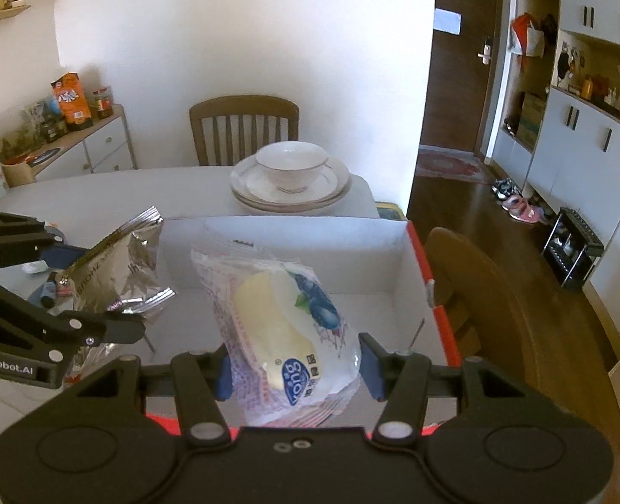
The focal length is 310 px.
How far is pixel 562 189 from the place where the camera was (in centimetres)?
159.5

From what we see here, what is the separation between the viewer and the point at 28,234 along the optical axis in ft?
0.500

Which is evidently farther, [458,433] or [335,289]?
[335,289]

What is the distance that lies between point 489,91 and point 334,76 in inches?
85.49

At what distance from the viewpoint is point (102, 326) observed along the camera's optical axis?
5.25 inches

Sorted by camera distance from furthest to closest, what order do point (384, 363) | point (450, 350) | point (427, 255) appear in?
point (427, 255)
point (450, 350)
point (384, 363)

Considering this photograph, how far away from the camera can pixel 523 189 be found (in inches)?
82.74

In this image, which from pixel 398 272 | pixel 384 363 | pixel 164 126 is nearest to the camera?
pixel 384 363

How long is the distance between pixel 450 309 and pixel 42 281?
0.662 metres

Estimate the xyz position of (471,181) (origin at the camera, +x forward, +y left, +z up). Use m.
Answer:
(2.343, -1.325, 0.585)

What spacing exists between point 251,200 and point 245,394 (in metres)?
0.393

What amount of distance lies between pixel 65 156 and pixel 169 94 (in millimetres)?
510

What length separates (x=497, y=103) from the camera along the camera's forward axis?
2.270 m

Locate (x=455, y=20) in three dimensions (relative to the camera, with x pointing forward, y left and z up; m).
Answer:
(1.969, -1.239, 1.974)

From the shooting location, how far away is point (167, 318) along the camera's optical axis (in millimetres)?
344

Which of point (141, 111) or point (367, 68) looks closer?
point (367, 68)

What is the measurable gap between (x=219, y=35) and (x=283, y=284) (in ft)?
4.080

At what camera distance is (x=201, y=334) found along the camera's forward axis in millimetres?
333

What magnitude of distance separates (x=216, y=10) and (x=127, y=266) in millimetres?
1210

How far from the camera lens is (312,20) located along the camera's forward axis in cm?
93.8

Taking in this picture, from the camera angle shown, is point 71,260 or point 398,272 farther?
point 398,272

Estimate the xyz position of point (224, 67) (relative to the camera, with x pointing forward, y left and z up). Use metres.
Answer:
(1.066, 0.326, 0.722)

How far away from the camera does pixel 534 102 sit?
1805mm
